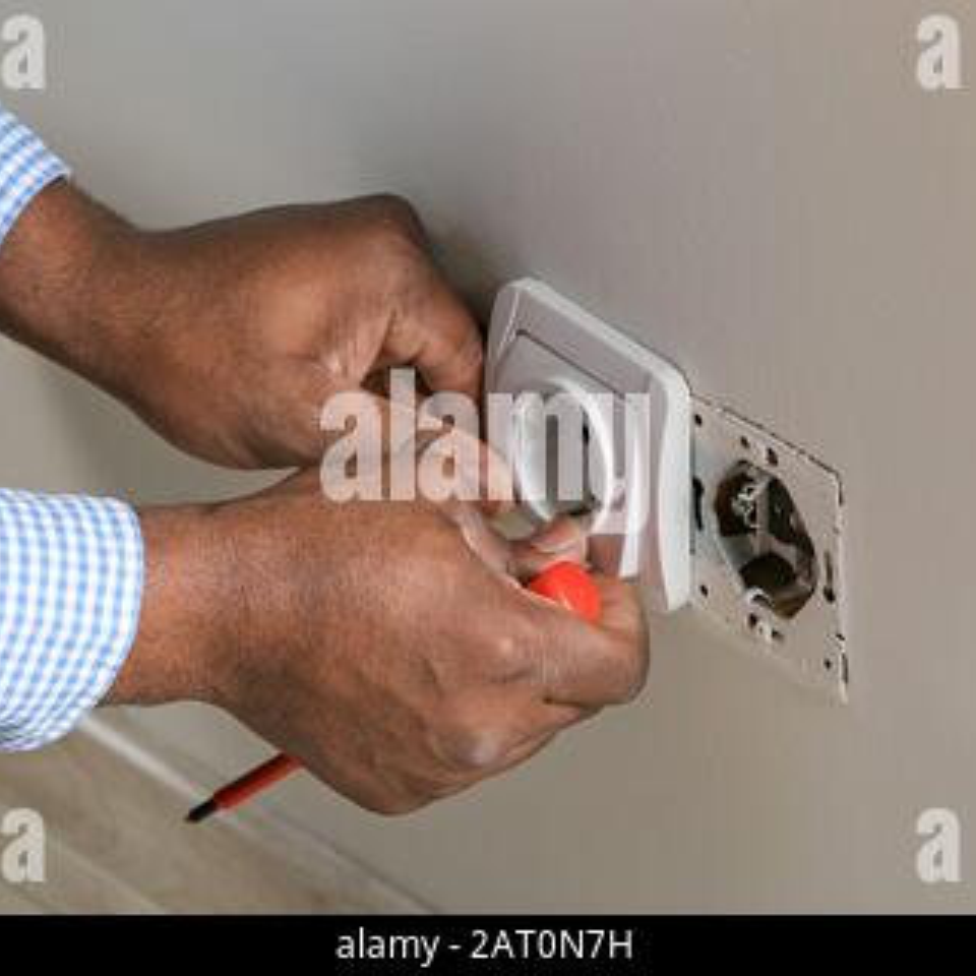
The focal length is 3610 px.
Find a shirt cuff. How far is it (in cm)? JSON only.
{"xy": [41, 617], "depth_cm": 104.3}
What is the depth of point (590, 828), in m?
1.298
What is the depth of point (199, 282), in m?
1.134
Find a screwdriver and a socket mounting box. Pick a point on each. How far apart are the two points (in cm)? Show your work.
Screwdriver: pixel (282, 767), depth ≈ 115.5 cm
Socket mounting box: pixel (770, 547), depth ≈ 109.3 cm
Offset in the image plane ≈ 16.7 cm
Depth offset = 115.5 − 109.3 = 6.2 cm
Straight-line distance = √(offset in the image plane² + depth offset²) = √(16.7² + 6.2²) = 17.8 cm
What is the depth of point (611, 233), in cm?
107.5
